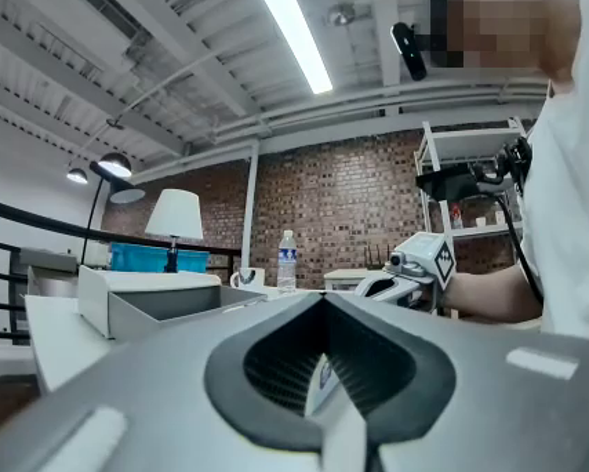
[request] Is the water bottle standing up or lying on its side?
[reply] Standing upright
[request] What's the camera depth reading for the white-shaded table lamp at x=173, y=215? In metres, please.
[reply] 0.70
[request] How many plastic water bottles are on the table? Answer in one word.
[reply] One
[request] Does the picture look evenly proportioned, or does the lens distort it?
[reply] The wide-angle lens visibly distorts the scene, making straight lines look tilted or curved.
